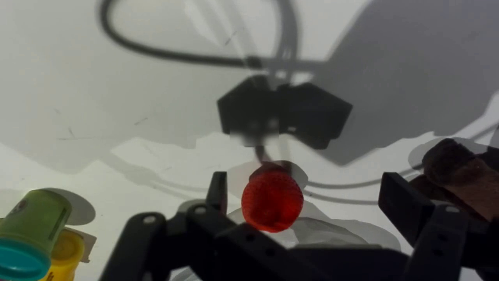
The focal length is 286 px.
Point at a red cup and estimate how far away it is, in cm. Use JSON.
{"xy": [272, 201], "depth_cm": 19.3}
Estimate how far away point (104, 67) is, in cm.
16.8
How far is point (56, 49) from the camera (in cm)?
16.1
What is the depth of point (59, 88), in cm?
17.7
